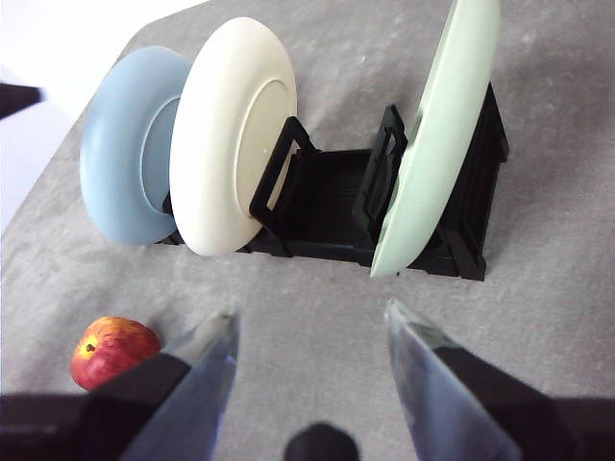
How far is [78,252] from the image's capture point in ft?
2.03

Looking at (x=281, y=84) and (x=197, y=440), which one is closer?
(x=197, y=440)

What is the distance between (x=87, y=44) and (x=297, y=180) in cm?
90.4

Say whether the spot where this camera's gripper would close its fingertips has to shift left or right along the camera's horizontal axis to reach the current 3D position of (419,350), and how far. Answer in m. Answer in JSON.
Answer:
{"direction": "right", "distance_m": 0.026}

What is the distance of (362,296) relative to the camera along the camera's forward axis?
0.36 meters

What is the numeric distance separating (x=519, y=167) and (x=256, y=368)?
0.27 m

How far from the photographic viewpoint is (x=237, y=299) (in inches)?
16.69

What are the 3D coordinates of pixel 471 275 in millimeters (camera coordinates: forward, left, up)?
(311, -112, -33)

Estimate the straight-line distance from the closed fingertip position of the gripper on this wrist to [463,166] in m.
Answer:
0.18

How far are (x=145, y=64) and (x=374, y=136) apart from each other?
0.22 metres

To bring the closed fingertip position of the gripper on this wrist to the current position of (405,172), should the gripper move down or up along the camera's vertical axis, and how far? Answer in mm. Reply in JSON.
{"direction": "up", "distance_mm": 52}

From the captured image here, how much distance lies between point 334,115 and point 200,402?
16.79 inches

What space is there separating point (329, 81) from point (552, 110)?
26.0cm

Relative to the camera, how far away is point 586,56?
0.36 metres

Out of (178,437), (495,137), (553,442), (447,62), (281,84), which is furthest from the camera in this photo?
(281,84)

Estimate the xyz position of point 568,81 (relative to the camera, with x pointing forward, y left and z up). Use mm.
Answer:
(359, -209, 122)

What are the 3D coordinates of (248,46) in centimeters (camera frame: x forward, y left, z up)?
(30.6, 4.7, 12.9)

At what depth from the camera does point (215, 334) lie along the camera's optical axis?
0.11 metres

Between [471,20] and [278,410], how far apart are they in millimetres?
296

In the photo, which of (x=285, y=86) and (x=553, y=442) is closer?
(x=553, y=442)

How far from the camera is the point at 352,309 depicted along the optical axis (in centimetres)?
35.4

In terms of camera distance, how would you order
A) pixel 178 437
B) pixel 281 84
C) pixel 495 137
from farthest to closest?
pixel 281 84 → pixel 495 137 → pixel 178 437

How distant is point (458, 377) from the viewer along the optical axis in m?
0.09

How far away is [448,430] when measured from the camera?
0.09 metres

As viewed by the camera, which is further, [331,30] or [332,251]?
[331,30]

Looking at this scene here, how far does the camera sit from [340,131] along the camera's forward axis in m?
0.47

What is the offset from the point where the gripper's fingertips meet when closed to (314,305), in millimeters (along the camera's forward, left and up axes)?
(241, 0, -41)
